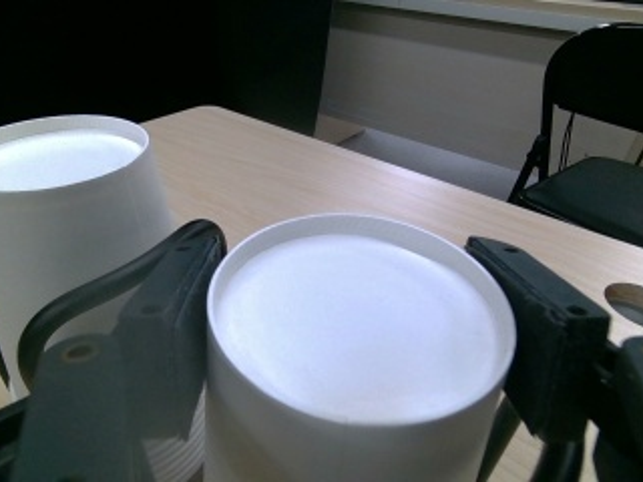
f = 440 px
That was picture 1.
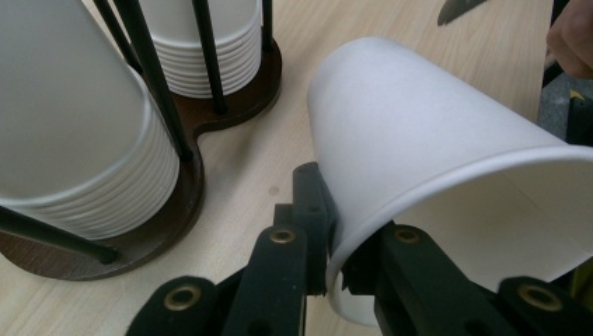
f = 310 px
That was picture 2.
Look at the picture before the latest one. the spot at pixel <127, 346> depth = 0.068 meters
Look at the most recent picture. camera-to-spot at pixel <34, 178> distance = 0.100 meters
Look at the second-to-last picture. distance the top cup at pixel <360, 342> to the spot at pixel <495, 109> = 1.527 meters
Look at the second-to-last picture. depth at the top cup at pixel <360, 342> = 0.076 meters
